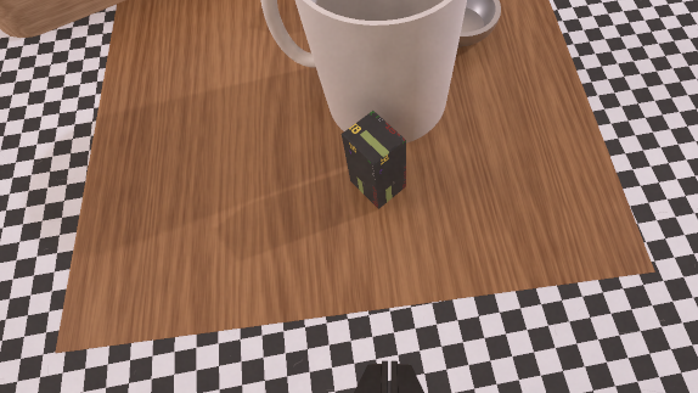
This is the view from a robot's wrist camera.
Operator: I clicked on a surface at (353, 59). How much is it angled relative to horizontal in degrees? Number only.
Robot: 87
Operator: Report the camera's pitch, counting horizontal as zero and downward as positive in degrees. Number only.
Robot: 63
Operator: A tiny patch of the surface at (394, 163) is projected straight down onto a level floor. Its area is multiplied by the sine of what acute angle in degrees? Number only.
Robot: 0
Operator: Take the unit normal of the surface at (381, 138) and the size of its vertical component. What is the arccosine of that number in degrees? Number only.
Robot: 0
